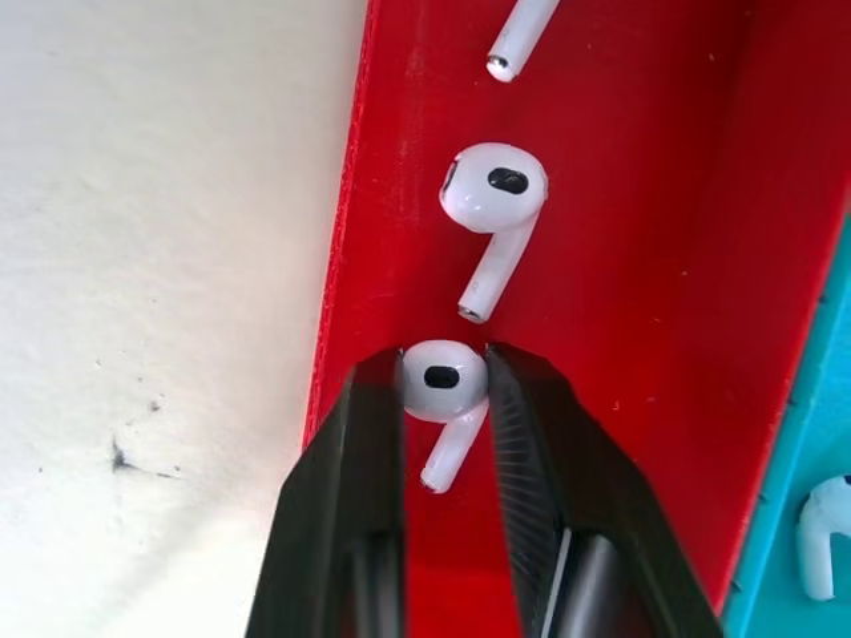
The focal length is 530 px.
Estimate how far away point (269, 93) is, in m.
0.104
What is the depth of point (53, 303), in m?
0.109
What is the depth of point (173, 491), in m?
0.119
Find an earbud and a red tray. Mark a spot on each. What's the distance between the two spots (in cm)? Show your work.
Earbud: at (444, 391), depth ≈ 9.4 cm
Red tray: at (705, 100), depth ≈ 10.9 cm
Gap across the image ≈ 8.1 cm
Depth gap = 10.9 - 9.4 = 1.5 cm
Straight-line distance = √(gap across the image² + depth gap²) = √(8.1² + 1.5²) = 8.2 cm
